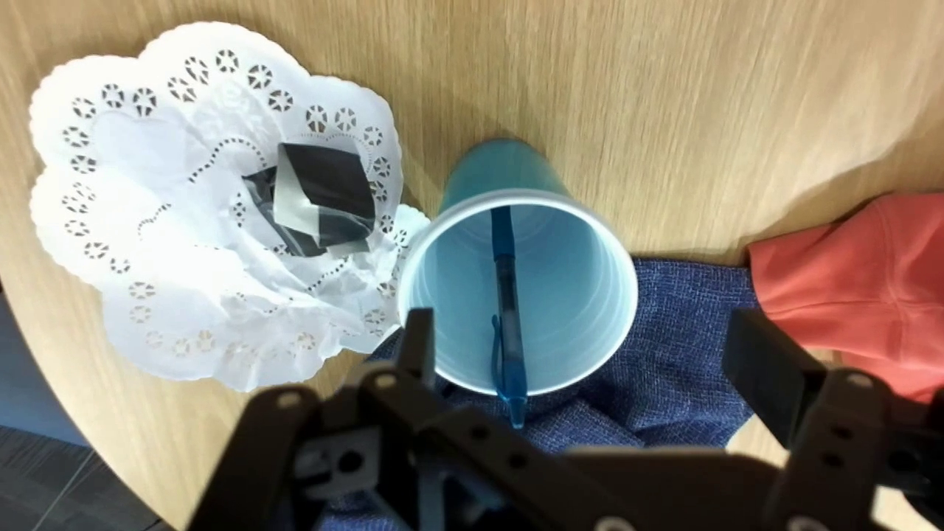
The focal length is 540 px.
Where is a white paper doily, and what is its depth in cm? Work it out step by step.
Location: (185, 296)
Edges: (56, 263), (401, 152)
Apparent span = √((401 - 56)² + (263 - 152)²) = 362 px
Actual span ≈ 20.6 cm
Depth = focal length · actual span / apparent span = 540 · 20.6 / 362 = 30.7 cm
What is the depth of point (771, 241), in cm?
35.3
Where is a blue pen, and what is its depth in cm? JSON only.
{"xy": [508, 302], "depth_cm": 26.0}
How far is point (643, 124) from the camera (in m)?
0.312
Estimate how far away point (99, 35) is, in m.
0.268
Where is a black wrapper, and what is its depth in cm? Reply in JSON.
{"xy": [328, 192], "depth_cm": 28.0}
